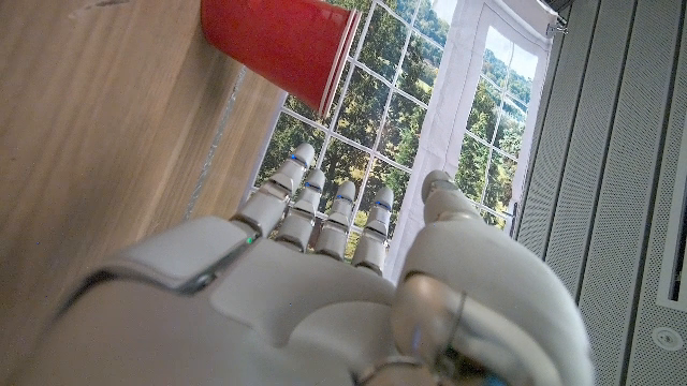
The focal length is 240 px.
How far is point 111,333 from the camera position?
0.047 m

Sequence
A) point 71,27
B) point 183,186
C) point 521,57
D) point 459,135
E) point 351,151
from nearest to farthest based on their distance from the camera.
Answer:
point 71,27
point 183,186
point 351,151
point 459,135
point 521,57

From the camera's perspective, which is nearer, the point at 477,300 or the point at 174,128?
the point at 477,300

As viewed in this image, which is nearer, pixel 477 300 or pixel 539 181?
pixel 477 300

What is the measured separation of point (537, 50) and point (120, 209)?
125.5cm

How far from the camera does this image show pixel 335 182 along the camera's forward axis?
63.7cm

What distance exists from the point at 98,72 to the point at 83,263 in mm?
125

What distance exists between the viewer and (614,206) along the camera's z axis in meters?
1.183

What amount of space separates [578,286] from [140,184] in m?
1.700

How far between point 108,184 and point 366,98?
0.607 m

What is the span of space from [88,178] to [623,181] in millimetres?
1844

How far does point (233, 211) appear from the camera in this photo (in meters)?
0.532

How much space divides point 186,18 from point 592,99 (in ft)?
7.007

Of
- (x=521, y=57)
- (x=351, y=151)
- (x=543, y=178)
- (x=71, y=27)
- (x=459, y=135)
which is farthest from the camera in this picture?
(x=543, y=178)

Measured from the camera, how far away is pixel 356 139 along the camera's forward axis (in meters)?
0.660

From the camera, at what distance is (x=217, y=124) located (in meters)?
0.306

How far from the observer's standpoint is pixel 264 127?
53.8 centimetres

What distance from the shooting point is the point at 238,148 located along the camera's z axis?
1.376ft

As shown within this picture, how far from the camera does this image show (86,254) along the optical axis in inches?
6.82

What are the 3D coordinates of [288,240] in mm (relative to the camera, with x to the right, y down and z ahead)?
(-31, 19, 125)

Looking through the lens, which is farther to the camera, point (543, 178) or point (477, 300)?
point (543, 178)

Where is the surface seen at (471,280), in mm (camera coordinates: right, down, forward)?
(28, 16, 53)

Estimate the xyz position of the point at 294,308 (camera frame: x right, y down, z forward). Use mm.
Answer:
(-13, 25, 61)
